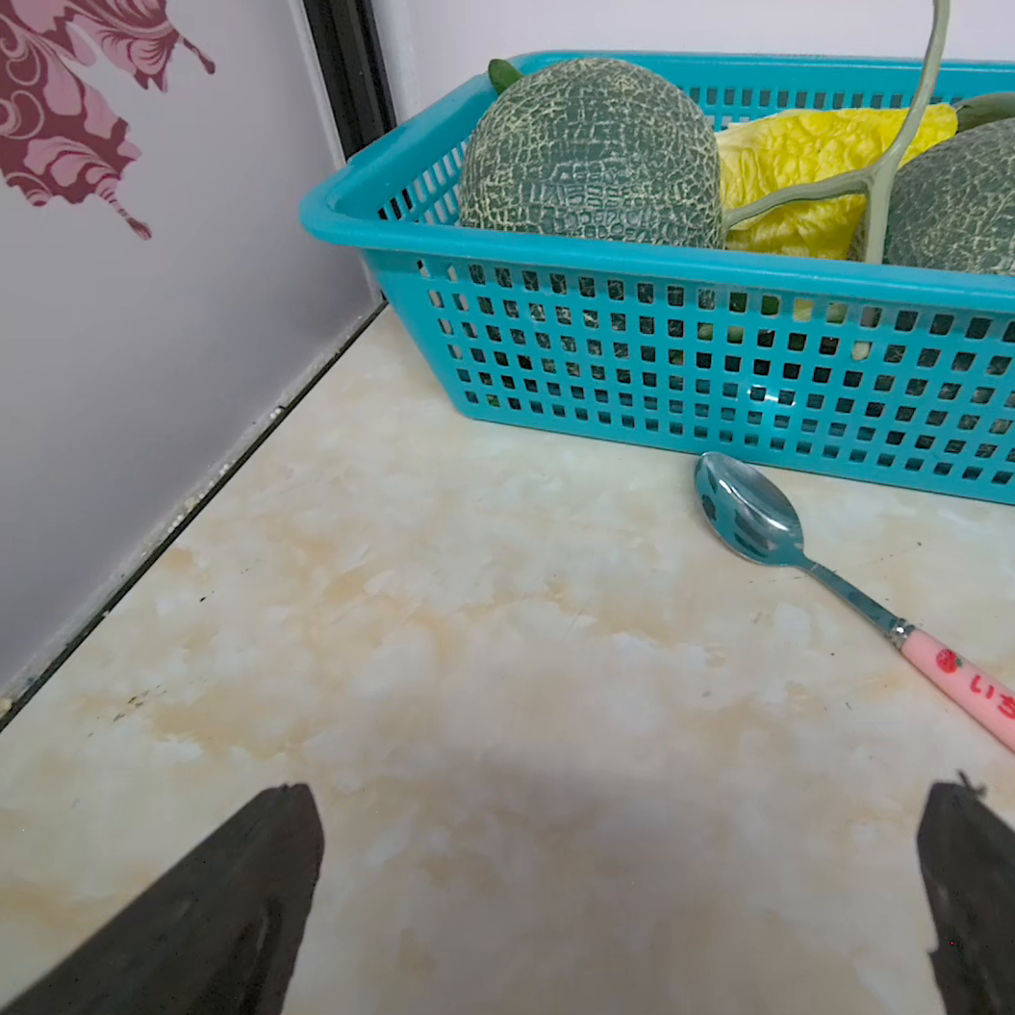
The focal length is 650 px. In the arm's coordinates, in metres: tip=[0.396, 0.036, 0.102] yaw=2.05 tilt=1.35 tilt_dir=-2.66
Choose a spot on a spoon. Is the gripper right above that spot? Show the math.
Spoon: pixel (751, 513)
Spot straight below the gripper: (607, 1001)
Gap right in the image: about 0.055 m
Gap up in the image: about 0.130 m
Image right, in the arm's axes = (cos(yaw), sin(yaw)) = (cos(2.05), sin(2.05)) = (-0.461, 0.887)
Image up, in the arm's axes = (-sin(yaw), cos(yaw)) = (-0.887, -0.461)
Move = gap right * image right + gap up * image up = 0.055 * (-0.461, 0.887) + 0.130 * (-0.887, -0.461) = (-0.141, -0.011) m
Target = tip + move = (0.396, 0.036) + (-0.141, -0.011) = (0.255, 0.025) m
Distance to move = sqrt((-0.141)^2 + (-0.011)^2) = 0.141 m
Lined up (within 0.02 m)? 0.141 >= 0.02, so no
